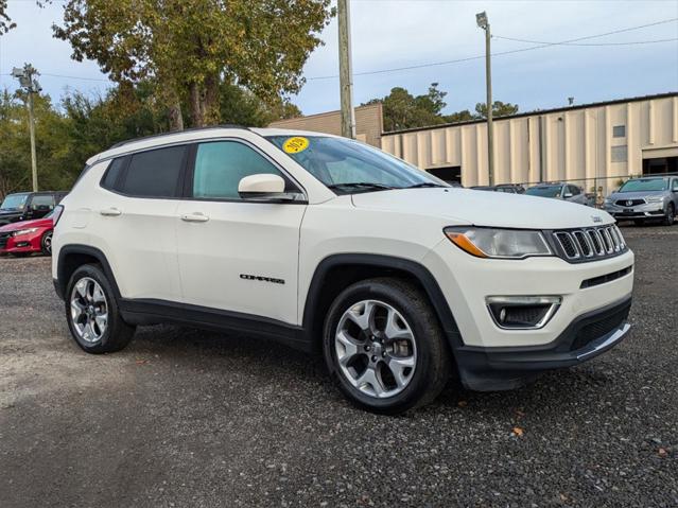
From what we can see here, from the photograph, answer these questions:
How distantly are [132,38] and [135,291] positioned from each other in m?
13.3

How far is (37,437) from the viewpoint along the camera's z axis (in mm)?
3422

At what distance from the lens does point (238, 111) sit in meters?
35.3

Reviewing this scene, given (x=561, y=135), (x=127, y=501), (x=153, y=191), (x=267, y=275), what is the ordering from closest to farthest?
(x=127, y=501) → (x=267, y=275) → (x=153, y=191) → (x=561, y=135)

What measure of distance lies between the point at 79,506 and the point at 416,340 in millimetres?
1804

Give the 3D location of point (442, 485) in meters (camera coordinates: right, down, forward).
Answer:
(0.47, 1.04, 2.71)

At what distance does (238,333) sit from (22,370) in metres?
1.92

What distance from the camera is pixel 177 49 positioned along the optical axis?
1584 cm

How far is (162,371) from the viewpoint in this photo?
4.61m

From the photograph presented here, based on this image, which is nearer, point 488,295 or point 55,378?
point 488,295

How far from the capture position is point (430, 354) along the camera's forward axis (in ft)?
10.7

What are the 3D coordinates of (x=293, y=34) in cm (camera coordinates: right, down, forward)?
(-131, -632, 1742)

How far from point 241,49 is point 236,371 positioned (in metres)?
12.9

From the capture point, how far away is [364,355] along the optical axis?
3607mm

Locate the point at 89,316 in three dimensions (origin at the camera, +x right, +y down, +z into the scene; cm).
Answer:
(-213, 54, 518)

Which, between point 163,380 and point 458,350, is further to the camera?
point 163,380

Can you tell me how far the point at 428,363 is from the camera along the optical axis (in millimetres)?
3258

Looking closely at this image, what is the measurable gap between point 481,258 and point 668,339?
279 centimetres

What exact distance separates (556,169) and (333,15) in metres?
18.2

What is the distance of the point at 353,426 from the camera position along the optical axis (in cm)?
339

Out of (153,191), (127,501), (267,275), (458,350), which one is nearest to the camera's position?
(127,501)

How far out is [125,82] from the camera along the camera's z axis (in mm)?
19234

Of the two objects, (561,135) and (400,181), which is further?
(561,135)
